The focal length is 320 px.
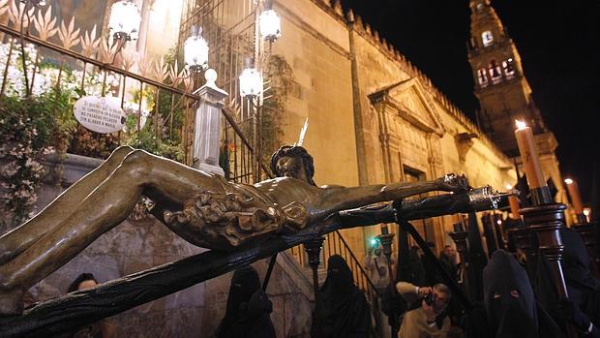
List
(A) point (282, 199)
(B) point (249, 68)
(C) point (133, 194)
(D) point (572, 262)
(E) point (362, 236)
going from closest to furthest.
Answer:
(C) point (133, 194), (A) point (282, 199), (D) point (572, 262), (B) point (249, 68), (E) point (362, 236)

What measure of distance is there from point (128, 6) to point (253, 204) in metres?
5.91

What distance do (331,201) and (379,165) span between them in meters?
9.97

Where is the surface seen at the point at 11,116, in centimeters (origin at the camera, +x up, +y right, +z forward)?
(52, -288, 321)

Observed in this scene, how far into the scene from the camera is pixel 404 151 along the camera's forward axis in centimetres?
1241

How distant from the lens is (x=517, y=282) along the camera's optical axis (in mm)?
2672

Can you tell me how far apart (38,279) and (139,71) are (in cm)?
512

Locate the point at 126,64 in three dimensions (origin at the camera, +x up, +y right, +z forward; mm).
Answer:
(1498, -2489, 4621)

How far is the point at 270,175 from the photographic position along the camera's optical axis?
245 inches

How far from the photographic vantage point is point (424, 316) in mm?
3555

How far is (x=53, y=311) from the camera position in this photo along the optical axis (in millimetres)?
943

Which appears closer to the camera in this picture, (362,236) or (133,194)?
(133,194)

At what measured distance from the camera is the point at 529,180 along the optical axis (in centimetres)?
188

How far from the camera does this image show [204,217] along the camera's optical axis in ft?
3.65

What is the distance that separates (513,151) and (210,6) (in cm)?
2723

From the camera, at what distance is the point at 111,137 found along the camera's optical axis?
447 cm

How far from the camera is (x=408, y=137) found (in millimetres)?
13133

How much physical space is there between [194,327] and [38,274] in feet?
11.7

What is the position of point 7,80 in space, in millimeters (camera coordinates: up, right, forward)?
(1030, -3425, 3773)

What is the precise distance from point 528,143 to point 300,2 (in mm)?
9854

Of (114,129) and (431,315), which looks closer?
(431,315)

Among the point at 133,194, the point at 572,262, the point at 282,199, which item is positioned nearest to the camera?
the point at 133,194
